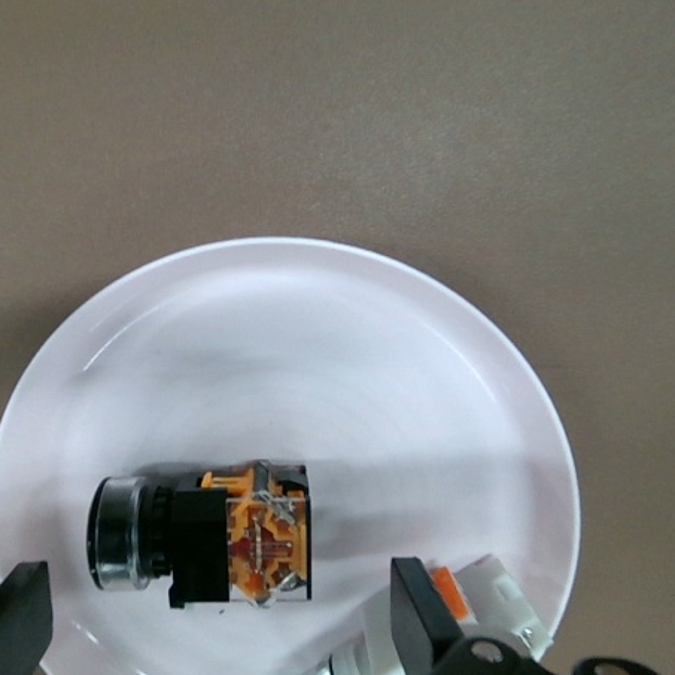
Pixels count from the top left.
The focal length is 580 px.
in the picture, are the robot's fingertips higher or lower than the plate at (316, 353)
Lower
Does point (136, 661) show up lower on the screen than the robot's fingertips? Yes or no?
Yes
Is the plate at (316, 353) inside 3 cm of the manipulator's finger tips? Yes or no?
No
